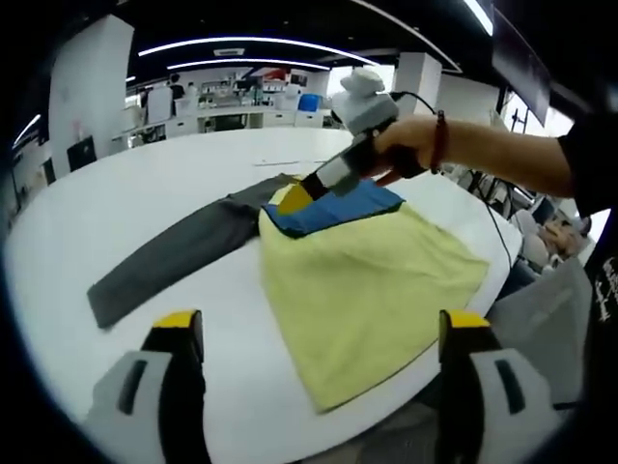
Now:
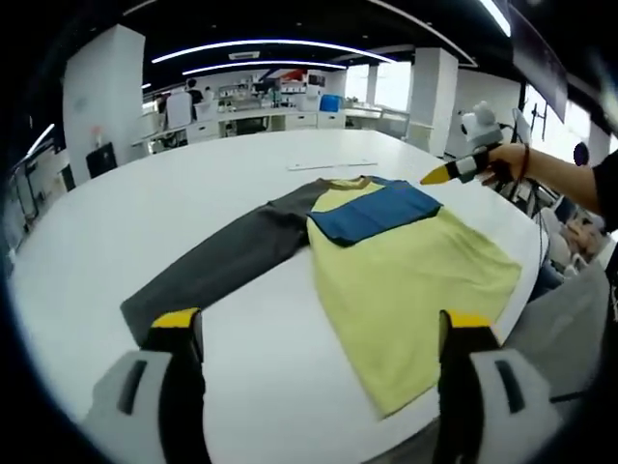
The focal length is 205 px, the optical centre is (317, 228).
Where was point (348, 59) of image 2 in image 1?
[332, 60]
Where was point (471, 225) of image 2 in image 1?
[437, 222]
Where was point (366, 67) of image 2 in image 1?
[349, 68]
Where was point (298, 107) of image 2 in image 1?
[276, 106]
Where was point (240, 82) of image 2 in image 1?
[223, 79]
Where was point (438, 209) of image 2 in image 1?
[400, 204]
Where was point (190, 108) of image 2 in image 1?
[170, 103]
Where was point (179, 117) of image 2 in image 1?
[159, 112]
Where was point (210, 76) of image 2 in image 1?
[194, 72]
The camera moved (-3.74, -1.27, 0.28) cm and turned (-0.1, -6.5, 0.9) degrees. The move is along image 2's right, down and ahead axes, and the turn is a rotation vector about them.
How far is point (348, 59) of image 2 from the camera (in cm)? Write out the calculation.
Same point in image 1: (332, 60)
Lens distortion: too large to triangulate
Depth by eye ≈ 513.7 cm
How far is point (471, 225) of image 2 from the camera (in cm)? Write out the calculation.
Same point in image 1: (437, 222)
Lens distortion: too large to triangulate
Depth by eye ≈ 37.2 cm
